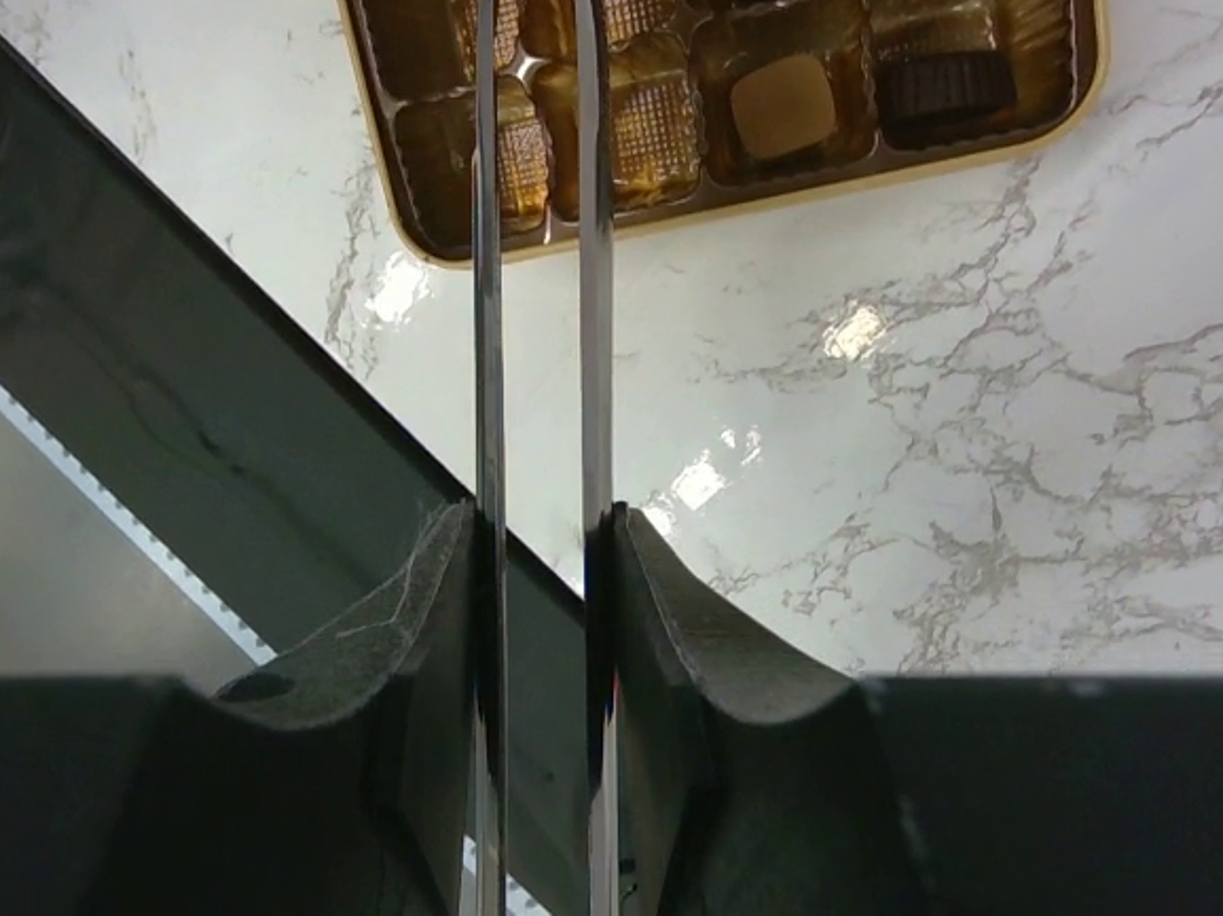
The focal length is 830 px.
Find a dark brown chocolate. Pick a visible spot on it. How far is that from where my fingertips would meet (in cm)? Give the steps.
Where the fingertips would meet: pixel (545, 526), depth ≈ 14.9 cm
Dark brown chocolate: pixel (929, 92), depth ≈ 21.6 cm
Forward = object depth - fingertip depth = 21.6 - 14.9 = 6.7 cm
Right of the fingertips ≈ 10.0 cm
Down from the fingertips ≈ -10.4 cm
Total distance = √(forward² + right² + down²) = √(6.7² + 10.0² + (-10.4)²) = 15.9 cm
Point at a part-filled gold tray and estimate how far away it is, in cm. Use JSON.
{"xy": [891, 47], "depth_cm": 23.2}
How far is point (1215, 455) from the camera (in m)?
0.246
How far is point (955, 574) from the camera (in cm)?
27.6
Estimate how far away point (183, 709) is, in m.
0.038
